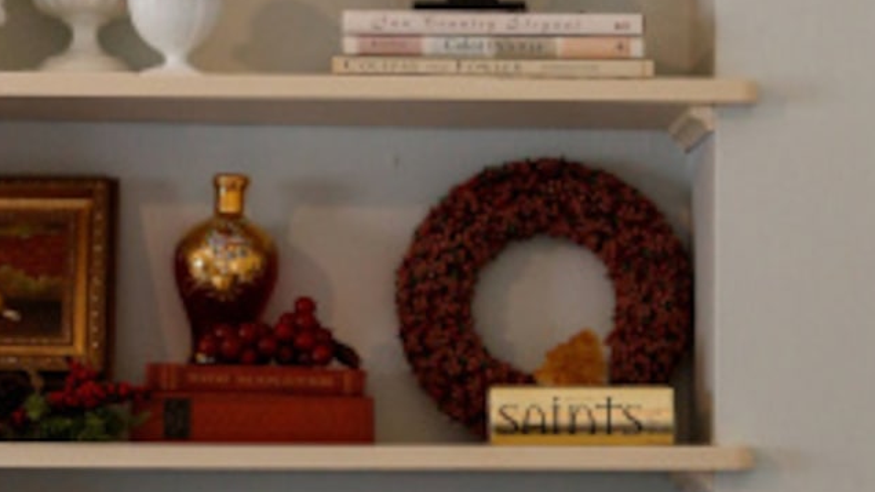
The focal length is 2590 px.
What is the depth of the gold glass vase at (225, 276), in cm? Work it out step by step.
Edge pixels: (218, 174), (250, 324)
True size: about 16.3 cm
Size in the image = sqrt((250 - 218)^2 + (324 - 174)^2) = 153 px
Distance = focal length * true size / size in the image = 2590 * 16.3 / 153 = 275.9 cm
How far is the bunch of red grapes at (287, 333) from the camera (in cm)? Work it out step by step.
Edge pixels: (194, 353), (359, 356)
True size: about 17.4 cm
Size in the image = sqrt((359 - 194)^2 + (356 - 353)^2) = 165 px
Distance = focal length * true size / size in the image = 2590 * 17.4 / 165 = 273.1 cm
